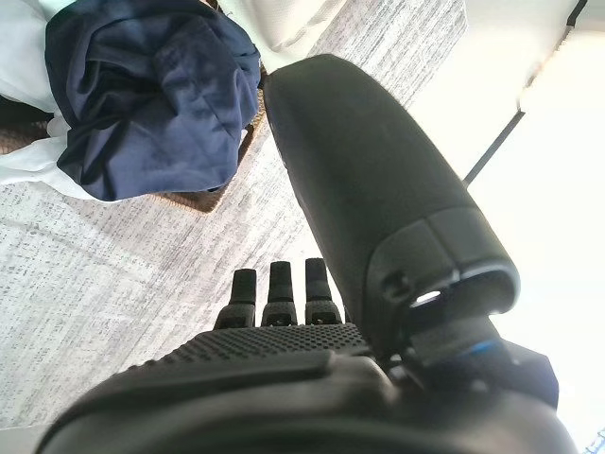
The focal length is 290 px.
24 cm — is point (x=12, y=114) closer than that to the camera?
No
